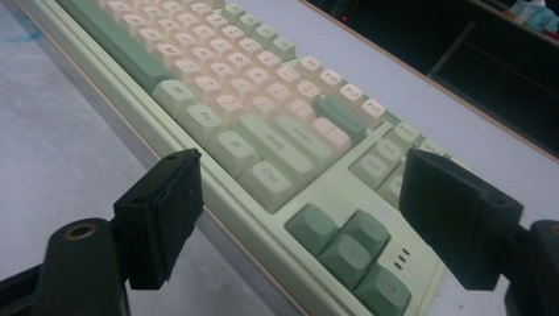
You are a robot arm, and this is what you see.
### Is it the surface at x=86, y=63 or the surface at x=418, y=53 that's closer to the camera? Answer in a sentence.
For the surface at x=86, y=63 versus the surface at x=418, y=53, closer to the camera is the surface at x=86, y=63.

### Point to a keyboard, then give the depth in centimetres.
x=264, y=132, 15.1 centimetres

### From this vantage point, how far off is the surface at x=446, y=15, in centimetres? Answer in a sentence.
From the lens, the surface at x=446, y=15 is about 135.9 centimetres away.

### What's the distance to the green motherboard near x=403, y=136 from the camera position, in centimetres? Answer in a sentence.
I can't see the green motherboard here.

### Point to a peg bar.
I can't find the peg bar in this picture.

